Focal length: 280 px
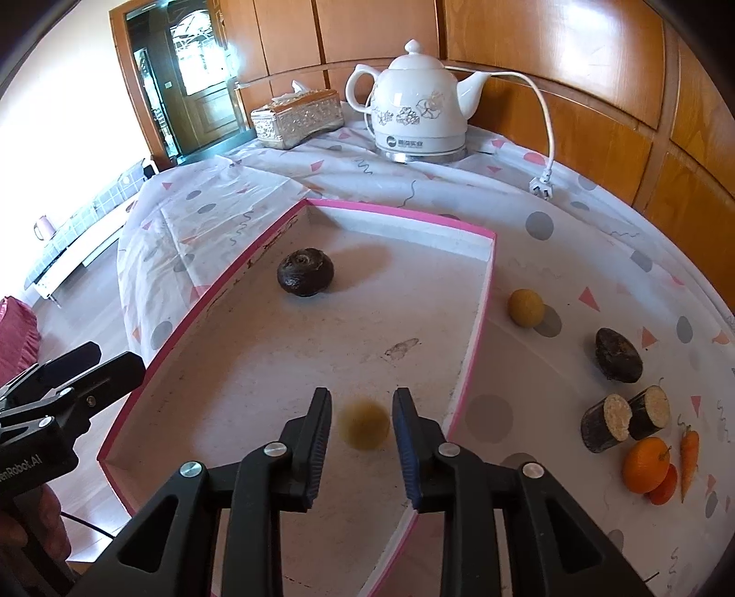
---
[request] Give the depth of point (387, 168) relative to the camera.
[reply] about 339 millimeters
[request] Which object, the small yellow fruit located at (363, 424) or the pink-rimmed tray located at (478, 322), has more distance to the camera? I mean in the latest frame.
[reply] the pink-rimmed tray
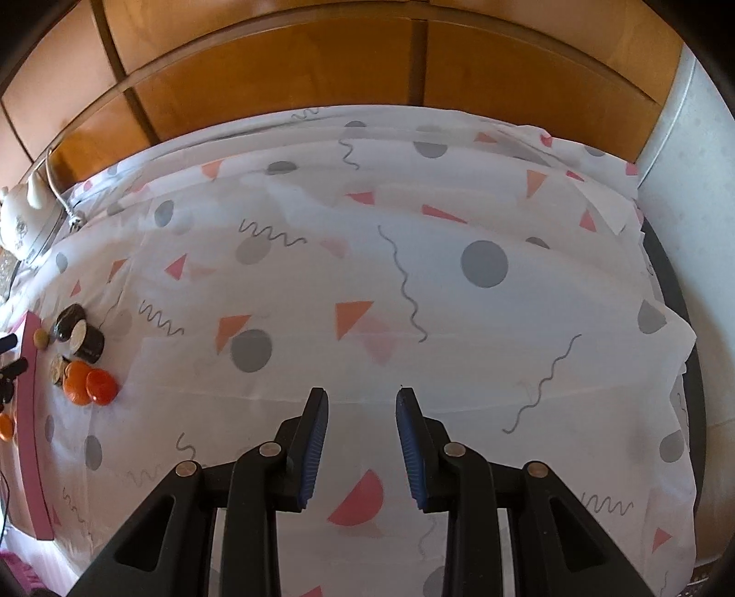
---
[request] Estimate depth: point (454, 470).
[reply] about 69 millimeters
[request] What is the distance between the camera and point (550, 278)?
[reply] about 149 millimeters
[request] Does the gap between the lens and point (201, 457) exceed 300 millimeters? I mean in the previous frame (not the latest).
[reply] no
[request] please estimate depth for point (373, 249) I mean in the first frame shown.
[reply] about 242 millimeters
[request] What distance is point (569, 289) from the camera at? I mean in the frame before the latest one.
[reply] about 199 millimeters
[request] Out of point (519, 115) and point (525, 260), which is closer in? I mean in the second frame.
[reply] point (525, 260)
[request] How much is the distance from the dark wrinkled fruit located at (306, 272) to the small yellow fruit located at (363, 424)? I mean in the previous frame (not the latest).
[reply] about 116 millimeters
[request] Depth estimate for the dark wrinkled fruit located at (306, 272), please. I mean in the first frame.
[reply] about 201 millimeters
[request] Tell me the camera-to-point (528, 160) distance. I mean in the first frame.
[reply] about 324 millimeters
